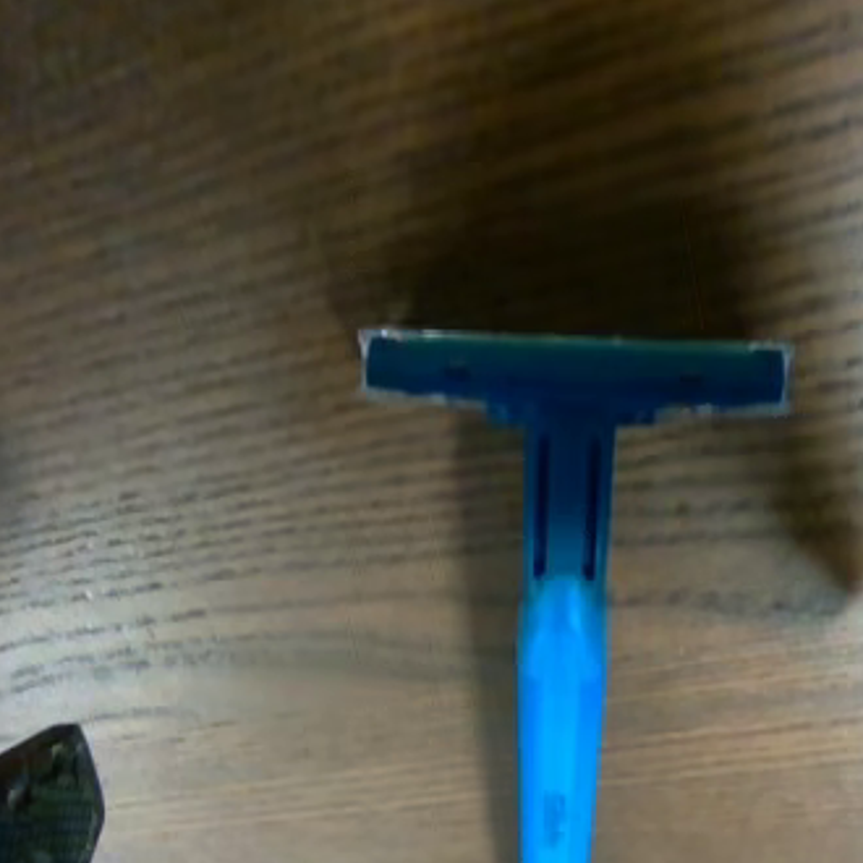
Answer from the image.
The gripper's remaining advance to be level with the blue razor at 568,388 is 0.6 centimeters.
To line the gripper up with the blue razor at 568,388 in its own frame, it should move 0.6 centimeters to the right and 4.3 centimeters up.
